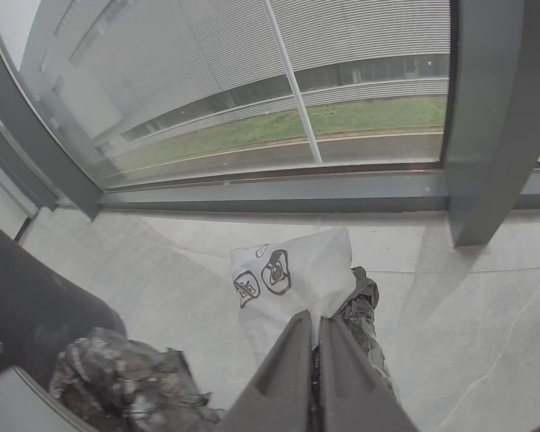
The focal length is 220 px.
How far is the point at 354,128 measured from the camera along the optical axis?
1.203 ft

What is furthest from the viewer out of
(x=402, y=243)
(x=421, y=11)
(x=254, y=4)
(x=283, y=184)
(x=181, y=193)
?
(x=181, y=193)

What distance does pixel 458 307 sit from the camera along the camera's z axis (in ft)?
0.792

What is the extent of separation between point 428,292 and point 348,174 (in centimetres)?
27.7

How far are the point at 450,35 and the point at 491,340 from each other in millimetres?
446

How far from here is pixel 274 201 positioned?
48.8 cm

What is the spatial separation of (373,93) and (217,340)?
1.710 feet

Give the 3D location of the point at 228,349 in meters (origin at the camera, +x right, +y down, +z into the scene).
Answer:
(-0.083, 0.242, 0.370)

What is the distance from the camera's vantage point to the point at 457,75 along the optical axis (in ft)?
0.641

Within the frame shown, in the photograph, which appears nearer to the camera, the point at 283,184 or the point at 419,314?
the point at 419,314

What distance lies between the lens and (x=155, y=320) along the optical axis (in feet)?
1.559

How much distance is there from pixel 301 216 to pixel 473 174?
0.341m

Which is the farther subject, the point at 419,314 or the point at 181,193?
the point at 181,193

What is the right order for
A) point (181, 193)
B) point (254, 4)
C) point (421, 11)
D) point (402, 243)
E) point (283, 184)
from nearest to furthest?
point (421, 11) → point (254, 4) → point (402, 243) → point (283, 184) → point (181, 193)

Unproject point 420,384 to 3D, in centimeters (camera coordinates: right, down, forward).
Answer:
(19.4, 24.2, 21.3)

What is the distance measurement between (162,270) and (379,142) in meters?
0.610

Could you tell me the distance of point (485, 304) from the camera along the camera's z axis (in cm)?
22.0

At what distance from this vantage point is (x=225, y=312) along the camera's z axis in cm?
41.8

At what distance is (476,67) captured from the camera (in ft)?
0.460

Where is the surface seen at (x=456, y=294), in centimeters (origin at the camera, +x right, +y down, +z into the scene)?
(28.4, 13.1, 25.4)

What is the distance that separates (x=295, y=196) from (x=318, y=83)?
23.1 cm

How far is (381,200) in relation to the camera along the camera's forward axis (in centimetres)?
37.3

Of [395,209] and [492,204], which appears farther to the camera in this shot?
[395,209]
